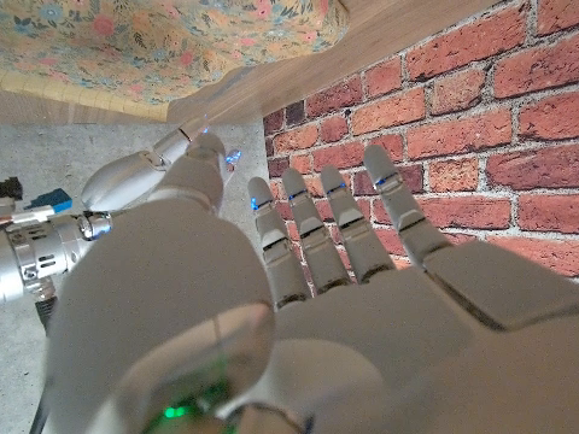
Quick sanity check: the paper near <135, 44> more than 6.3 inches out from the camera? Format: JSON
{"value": true}
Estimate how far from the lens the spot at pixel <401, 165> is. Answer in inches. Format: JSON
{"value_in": 23.3}
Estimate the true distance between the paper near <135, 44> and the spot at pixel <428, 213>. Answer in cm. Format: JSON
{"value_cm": 57.4}
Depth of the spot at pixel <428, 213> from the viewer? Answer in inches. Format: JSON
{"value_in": 22.3}
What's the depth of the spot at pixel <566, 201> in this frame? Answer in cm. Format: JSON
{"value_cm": 40.4}
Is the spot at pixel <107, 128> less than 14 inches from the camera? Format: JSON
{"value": false}
